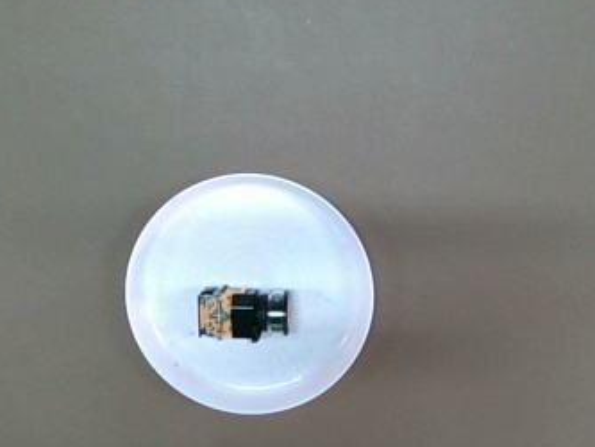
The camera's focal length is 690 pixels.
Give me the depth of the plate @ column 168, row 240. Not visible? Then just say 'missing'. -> around 52.6 centimeters
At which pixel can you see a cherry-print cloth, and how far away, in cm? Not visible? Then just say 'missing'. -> missing
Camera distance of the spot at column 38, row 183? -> around 52.6 centimeters
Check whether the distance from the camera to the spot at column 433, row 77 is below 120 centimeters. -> yes
